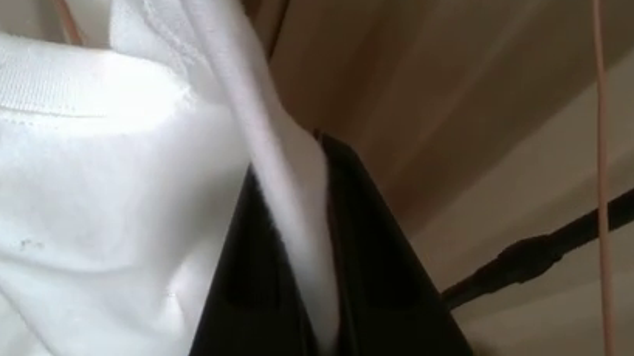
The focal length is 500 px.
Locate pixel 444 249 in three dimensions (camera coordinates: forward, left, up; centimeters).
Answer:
(101.6, -24.9, -14.3)

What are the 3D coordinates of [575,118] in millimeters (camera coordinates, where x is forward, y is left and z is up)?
(649, -320, 74)

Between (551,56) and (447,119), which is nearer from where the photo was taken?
(551,56)

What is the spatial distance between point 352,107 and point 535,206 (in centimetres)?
34.0

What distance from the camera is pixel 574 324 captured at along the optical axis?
0.879 m

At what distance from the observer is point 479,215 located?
0.888 m

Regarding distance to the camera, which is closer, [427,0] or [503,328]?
[427,0]

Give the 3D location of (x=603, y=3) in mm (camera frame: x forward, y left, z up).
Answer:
(556, -304, 187)

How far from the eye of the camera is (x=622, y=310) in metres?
0.789

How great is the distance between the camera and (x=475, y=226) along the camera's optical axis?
0.921 m

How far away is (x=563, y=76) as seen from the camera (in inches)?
24.96

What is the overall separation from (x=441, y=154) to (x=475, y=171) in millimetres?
79

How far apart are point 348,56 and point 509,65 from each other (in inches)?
10.64

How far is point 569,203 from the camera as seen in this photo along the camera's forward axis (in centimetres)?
77.4

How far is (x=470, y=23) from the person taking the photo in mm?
674

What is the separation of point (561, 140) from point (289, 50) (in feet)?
1.444

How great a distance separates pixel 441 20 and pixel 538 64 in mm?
134

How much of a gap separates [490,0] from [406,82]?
0.178 m

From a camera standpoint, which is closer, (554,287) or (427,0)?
(427,0)

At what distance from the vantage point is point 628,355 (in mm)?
843

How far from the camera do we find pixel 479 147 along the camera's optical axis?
78.6cm
